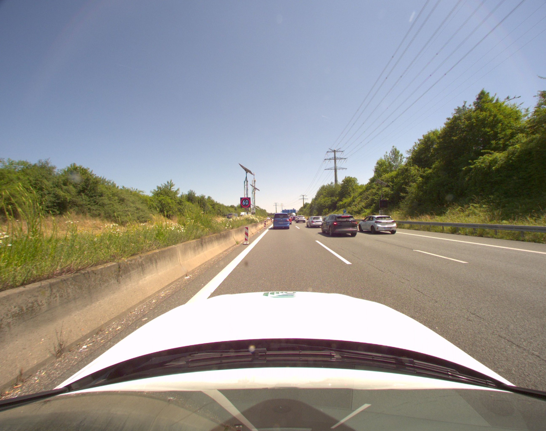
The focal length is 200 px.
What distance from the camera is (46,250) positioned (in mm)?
2999

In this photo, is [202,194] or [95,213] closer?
[95,213]

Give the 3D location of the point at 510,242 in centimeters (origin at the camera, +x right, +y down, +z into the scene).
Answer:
(1122, 135, 982)

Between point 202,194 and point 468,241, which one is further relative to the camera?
point 202,194

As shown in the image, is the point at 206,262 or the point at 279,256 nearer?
the point at 206,262

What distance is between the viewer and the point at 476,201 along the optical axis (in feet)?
63.0

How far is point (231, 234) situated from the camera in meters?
10.9

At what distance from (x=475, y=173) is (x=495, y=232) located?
10228 mm

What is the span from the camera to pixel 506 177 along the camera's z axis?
1747 cm

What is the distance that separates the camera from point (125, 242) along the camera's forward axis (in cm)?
426

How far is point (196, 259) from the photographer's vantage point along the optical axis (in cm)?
616

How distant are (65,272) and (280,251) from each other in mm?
6823

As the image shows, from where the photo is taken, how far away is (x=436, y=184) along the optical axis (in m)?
23.1

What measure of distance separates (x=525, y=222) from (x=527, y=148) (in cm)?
892

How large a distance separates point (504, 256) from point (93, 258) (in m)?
11.2

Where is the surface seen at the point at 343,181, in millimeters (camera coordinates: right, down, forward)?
(22900, -11212, 70212)

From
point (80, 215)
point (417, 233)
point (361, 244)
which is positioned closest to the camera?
point (361, 244)

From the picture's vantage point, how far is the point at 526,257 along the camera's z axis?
21.6 feet

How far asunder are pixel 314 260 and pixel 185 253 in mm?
3999

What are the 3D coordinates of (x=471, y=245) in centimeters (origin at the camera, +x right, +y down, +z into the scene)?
(897, 140, 943)

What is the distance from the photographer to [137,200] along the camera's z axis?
40121 mm

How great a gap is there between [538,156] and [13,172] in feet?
157

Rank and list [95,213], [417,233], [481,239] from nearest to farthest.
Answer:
1. [481,239]
2. [417,233]
3. [95,213]
